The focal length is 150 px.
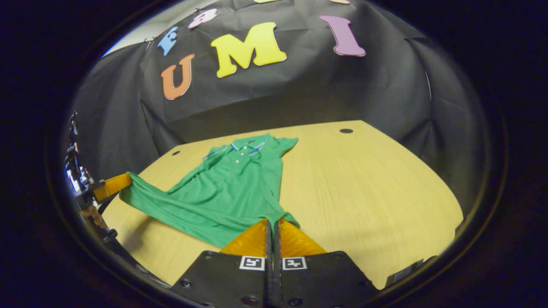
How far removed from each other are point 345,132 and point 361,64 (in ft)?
1.240

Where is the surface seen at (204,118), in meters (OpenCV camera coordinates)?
(-0.361, -0.209, 0.660)

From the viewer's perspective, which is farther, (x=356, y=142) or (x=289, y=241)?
(x=356, y=142)

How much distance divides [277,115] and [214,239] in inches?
22.99

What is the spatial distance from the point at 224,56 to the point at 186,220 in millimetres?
748

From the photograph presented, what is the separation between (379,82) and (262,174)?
66.6 centimetres

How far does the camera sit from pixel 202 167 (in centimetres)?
42.0

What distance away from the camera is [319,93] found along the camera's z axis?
0.537 metres

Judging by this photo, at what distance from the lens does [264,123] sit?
0.658 m

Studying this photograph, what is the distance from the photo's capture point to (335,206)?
221mm

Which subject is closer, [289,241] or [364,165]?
[289,241]

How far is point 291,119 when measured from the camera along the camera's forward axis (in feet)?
2.073

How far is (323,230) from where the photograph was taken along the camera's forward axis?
18.5 centimetres

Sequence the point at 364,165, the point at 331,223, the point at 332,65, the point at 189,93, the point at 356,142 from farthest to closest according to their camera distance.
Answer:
the point at 189,93 → the point at 332,65 → the point at 356,142 → the point at 364,165 → the point at 331,223

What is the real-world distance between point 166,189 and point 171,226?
0.727 feet

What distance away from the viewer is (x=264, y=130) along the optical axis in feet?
2.212

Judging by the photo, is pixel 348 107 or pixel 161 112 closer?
pixel 348 107

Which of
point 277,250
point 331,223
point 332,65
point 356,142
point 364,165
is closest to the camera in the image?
point 277,250

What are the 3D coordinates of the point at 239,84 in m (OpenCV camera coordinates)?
(-0.154, -0.355, 0.565)

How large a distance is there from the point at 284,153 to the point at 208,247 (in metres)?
0.340

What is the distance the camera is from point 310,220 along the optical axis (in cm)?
20.9

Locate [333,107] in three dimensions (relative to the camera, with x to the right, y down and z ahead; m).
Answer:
(0.263, -0.235, 0.566)

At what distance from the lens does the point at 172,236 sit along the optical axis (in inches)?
7.25
